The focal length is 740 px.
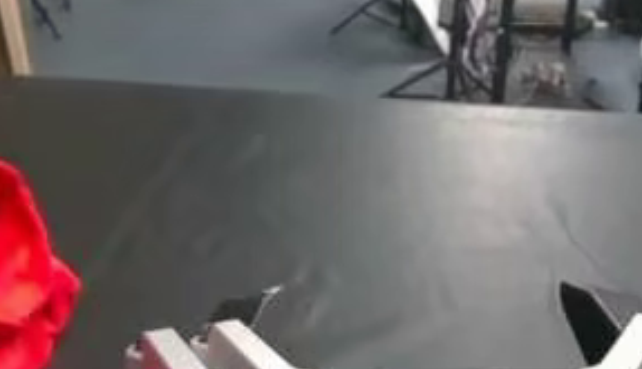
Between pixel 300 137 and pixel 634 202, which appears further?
pixel 300 137

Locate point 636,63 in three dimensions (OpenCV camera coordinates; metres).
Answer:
(1.379, -0.525, 3.067)

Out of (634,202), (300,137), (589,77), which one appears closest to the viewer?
(634,202)

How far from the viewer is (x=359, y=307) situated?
0.38 meters

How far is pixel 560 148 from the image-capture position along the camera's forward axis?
0.53 m

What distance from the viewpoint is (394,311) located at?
1.234ft

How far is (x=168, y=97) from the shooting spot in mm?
613

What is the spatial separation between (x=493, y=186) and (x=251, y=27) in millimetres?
3123

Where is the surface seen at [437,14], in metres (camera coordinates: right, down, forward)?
(0.509, -0.740, 3.133)

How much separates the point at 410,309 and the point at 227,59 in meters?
2.82

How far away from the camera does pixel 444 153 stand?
1.728ft

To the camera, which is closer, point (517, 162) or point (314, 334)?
point (314, 334)

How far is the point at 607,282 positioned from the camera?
39.2cm

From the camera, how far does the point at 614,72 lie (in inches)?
117.36

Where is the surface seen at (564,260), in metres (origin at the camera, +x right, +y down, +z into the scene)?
(0.138, 0.043, 0.409)

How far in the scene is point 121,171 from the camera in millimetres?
507

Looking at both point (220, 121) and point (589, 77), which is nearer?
point (220, 121)

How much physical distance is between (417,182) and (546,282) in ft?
0.41

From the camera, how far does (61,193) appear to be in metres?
0.48

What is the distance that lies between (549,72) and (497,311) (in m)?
2.58

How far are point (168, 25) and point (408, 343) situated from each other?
131.79 inches

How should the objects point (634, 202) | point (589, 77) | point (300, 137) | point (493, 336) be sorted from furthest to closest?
point (589, 77) → point (300, 137) → point (634, 202) → point (493, 336)

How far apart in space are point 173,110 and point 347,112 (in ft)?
0.45
